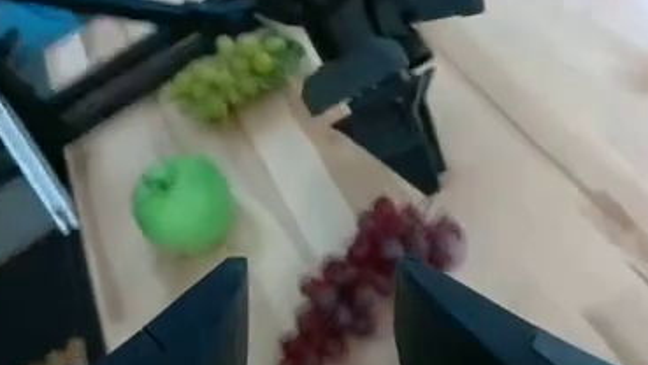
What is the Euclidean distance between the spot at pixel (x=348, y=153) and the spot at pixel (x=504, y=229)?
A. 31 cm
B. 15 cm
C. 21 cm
B
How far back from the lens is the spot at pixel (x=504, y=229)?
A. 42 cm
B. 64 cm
A
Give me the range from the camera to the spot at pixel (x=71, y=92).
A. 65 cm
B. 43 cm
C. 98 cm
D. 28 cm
A
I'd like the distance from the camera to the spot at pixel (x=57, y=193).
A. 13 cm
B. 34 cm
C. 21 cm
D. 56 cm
D
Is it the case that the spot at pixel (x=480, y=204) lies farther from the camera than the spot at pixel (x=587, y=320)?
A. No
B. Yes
B
